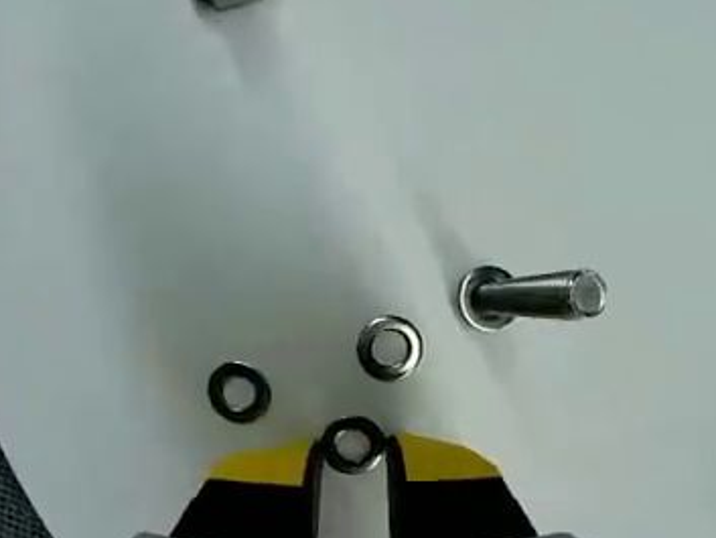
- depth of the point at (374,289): 0.130 metres
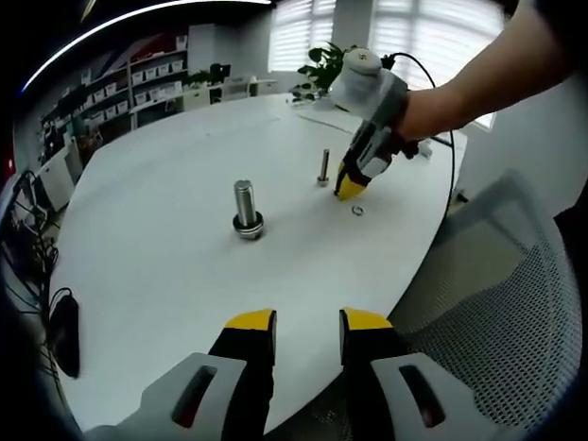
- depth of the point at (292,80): 3.366 metres
